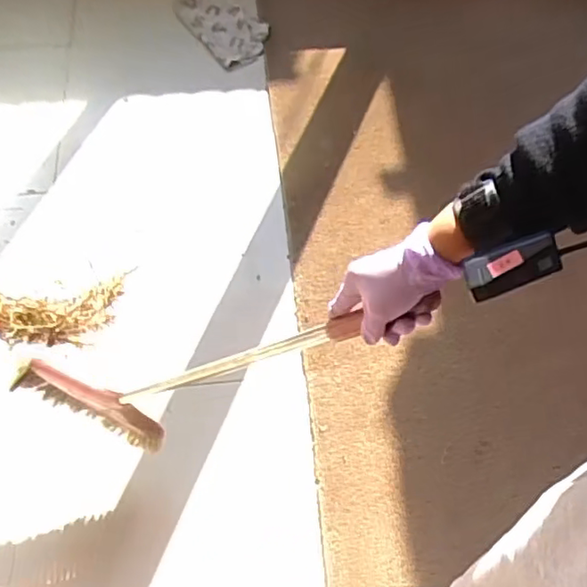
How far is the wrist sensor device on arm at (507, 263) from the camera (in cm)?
46.4
